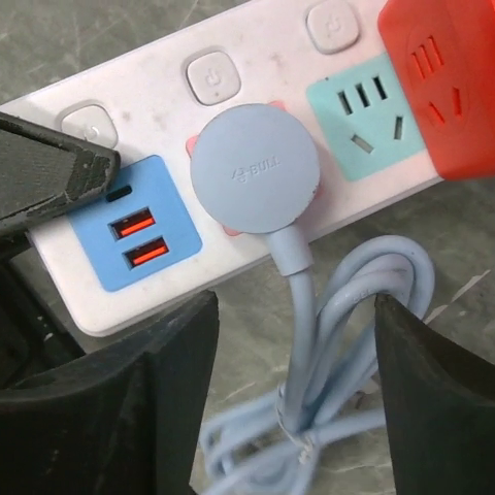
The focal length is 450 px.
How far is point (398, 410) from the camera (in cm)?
10.6
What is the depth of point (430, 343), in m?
0.097
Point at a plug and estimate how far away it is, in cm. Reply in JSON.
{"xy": [254, 170], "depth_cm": 12.6}
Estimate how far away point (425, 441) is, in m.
0.082
